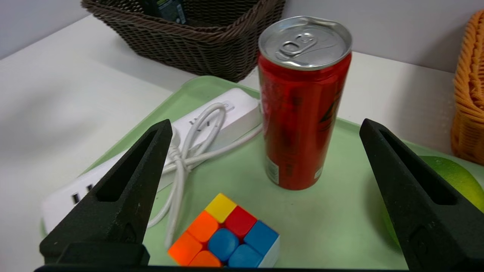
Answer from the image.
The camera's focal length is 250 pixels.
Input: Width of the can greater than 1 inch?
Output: yes
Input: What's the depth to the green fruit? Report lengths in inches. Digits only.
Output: 6.9
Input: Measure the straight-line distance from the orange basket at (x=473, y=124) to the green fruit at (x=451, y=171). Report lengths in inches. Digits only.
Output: 1.7
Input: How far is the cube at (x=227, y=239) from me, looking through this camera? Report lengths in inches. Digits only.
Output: 6.6
